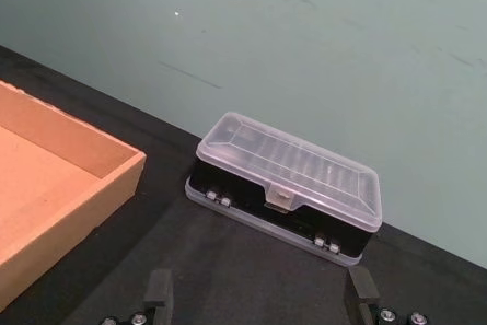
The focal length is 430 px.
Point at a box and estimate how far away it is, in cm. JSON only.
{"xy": [263, 176], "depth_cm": 33.4}
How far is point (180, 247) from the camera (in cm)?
30.6
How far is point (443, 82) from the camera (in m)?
0.604
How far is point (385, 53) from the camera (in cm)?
61.7
